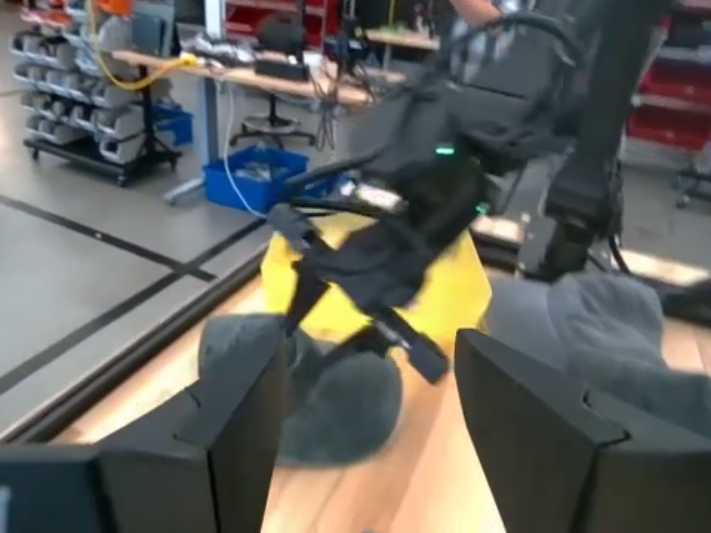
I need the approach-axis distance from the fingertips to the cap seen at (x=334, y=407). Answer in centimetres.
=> 25.1 cm more.
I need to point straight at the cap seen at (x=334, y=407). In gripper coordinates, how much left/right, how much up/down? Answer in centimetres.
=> You'd move 0.8 cm left and 19.5 cm down.
